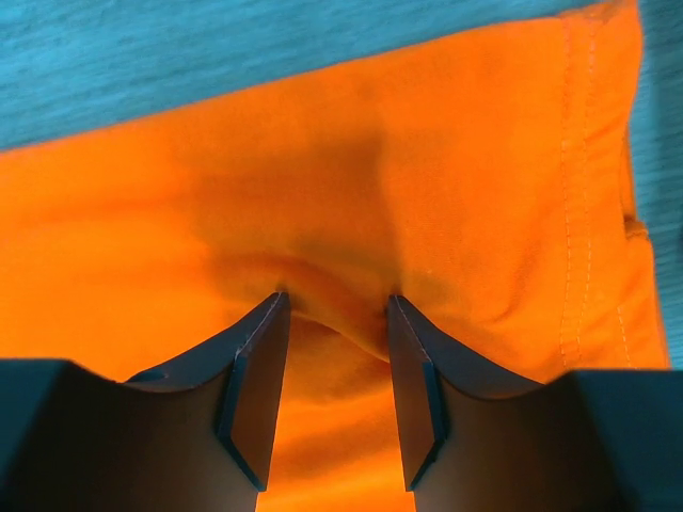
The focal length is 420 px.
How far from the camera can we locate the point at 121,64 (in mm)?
132

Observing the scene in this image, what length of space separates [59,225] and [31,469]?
5.35 inches

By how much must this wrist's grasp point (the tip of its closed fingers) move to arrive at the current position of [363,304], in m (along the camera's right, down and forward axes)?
(0.010, 0.000, 0.001)

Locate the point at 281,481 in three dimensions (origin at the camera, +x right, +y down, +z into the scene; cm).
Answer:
(-2.6, 9.4, 17.2)

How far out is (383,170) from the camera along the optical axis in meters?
0.138

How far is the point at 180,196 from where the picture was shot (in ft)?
0.463

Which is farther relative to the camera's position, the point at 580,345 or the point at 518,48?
the point at 580,345

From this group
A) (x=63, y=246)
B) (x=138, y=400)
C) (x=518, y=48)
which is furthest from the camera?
(x=63, y=246)

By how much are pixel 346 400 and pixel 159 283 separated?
0.082 metres

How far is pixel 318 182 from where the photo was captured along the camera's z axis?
0.457 feet

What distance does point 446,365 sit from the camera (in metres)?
0.084

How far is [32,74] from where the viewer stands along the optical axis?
0.134 m

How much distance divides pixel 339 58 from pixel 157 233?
8.4 centimetres

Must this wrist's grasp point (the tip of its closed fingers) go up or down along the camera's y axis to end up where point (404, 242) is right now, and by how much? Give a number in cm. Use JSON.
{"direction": "up", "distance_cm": 2.2}

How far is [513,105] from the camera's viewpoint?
131mm

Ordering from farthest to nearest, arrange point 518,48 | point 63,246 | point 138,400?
point 63,246 → point 518,48 → point 138,400

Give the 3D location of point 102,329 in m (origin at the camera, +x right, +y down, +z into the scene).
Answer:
(-0.090, 0.028, 0.156)

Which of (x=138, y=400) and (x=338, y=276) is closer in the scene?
(x=138, y=400)

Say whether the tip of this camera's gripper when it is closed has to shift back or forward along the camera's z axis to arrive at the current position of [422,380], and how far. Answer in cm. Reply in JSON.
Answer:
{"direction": "back", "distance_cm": 6.5}

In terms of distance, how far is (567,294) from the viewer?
14.7 cm

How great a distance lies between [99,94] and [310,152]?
0.071 meters

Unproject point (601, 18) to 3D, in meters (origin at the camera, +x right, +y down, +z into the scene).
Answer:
(0.076, -0.070, 0.122)

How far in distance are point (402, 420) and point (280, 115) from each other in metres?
0.099

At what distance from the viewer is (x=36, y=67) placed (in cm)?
13.4

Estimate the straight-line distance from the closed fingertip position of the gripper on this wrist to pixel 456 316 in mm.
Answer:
43

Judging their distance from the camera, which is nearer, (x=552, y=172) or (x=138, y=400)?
(x=138, y=400)

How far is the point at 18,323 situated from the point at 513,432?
0.178 m
